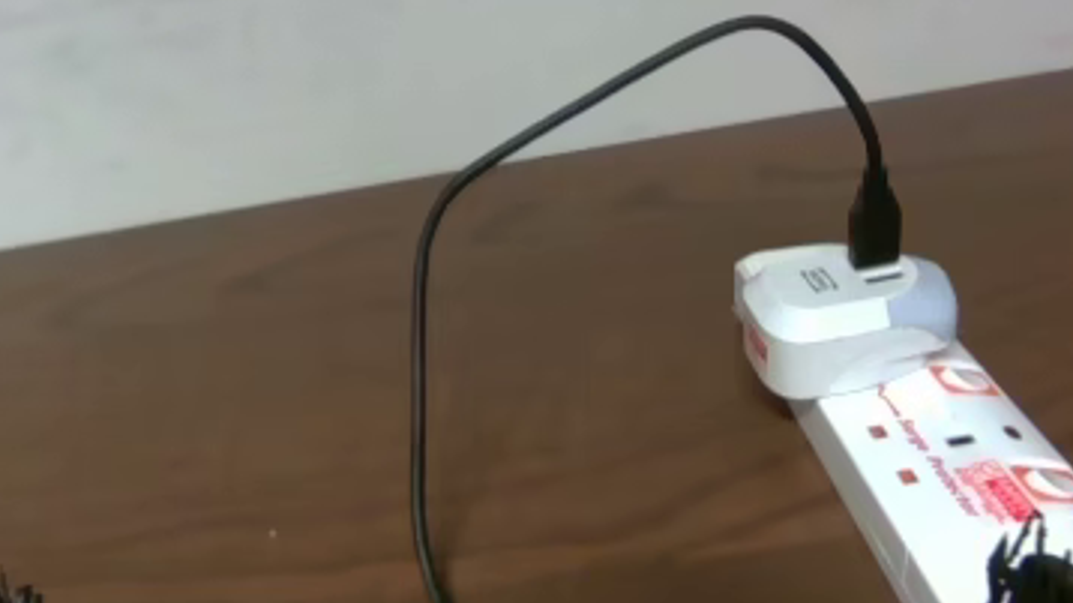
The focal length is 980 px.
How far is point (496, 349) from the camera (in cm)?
44.3
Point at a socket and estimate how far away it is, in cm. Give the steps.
Pixel: (945, 463)
Endpoints: (877, 560), (1059, 457)
Apparent span = sqrt((1059 - 877)^2 + (560 - 457)^2) = 209 px
Actual span: about 6.7 cm
Distance = focal length * actual span / apparent span = 980 * 6.7 / 209 = 31.4 cm
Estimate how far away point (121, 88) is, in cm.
58.5
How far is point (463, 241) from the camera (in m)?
0.539
